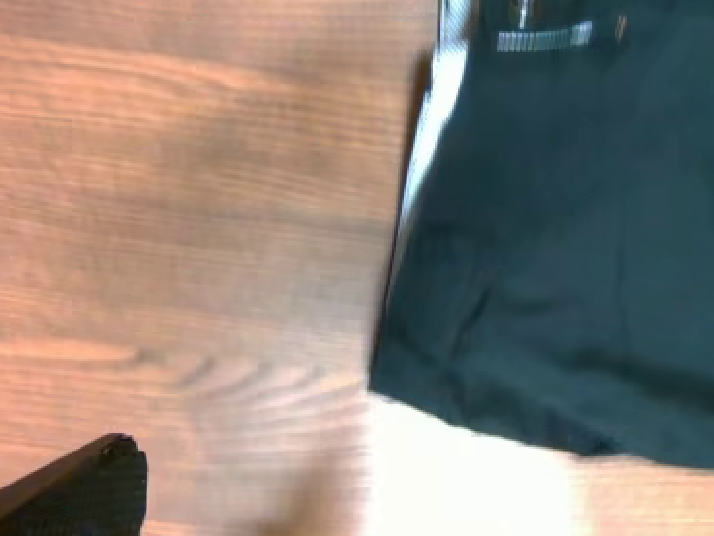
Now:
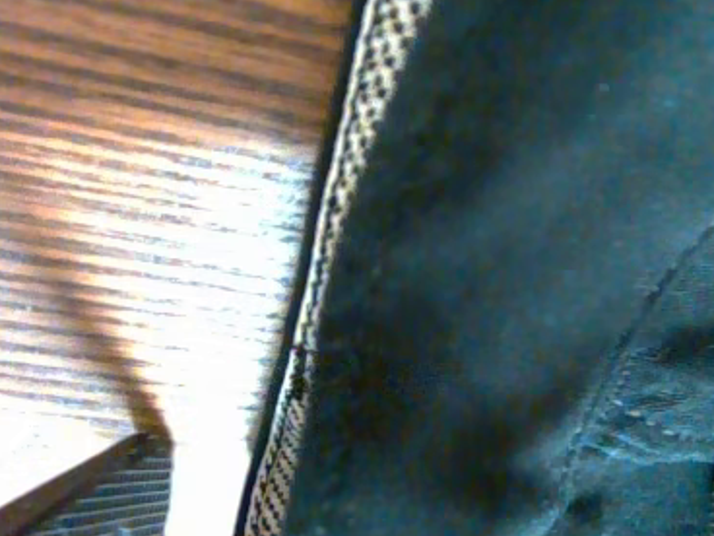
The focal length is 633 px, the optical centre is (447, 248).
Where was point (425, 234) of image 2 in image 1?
[406, 303]
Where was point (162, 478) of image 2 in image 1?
on the gripper
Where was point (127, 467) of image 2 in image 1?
on the gripper
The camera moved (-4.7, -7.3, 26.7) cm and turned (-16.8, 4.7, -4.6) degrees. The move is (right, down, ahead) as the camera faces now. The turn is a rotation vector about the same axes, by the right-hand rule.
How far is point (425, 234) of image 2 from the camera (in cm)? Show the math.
Match in image 1: (406, 303)
Lens distortion: small
With the camera's turn undone = (406, 303) rotated by (16.8, -4.7, 4.6) degrees = (355, 109)
Parallax in y = 109 − 234 = -125 px
Pixels from centre = 109 − 248 = -139 px
Depth = (focal length × move down − pixels from centre × move ahead) ÷ parallax = (633 × (-7.3) − (-139) × 26.7) ÷ (-125) = (-4620.9 − (-3711.3)) ÷ (-125) = -909.6 ÷ (-125) = 7.3 cm
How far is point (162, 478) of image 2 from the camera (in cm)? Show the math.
Match in image 1: it moves with the camera, so can't triangulate
Estimated depth ≈ 9.4 cm
